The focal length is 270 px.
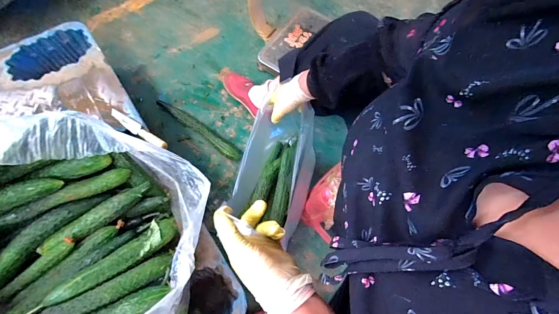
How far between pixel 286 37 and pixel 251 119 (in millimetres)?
307

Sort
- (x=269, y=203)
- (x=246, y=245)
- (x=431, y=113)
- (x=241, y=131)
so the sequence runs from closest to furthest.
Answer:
(x=431, y=113), (x=246, y=245), (x=269, y=203), (x=241, y=131)

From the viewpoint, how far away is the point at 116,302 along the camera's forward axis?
1.431 feet

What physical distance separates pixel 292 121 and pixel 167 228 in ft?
1.487

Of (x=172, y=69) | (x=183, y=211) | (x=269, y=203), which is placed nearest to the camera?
(x=183, y=211)

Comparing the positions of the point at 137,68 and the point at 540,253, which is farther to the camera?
the point at 137,68

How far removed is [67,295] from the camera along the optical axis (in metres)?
0.431

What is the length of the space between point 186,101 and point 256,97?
10.52 inches

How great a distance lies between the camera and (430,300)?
18.9 centimetres

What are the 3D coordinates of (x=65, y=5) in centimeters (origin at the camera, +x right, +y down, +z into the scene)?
(-82.1, -58.2, 102.8)

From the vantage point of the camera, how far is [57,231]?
498 millimetres

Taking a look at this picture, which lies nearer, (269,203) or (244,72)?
(269,203)

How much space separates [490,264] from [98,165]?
595mm

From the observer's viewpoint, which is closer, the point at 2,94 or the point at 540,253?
the point at 540,253

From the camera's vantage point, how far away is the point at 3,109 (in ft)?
2.367

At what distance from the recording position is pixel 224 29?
107.3 cm

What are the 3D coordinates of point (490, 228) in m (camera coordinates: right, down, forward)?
(0.128, 0.044, 0.163)

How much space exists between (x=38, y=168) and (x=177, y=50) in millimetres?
678

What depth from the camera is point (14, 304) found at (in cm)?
48.3

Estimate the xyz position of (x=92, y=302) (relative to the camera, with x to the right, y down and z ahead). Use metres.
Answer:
(-0.300, 0.234, 0.429)

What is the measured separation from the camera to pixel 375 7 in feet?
3.854

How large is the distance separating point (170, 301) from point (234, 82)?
2.192 feet

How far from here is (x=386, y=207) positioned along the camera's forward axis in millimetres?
221
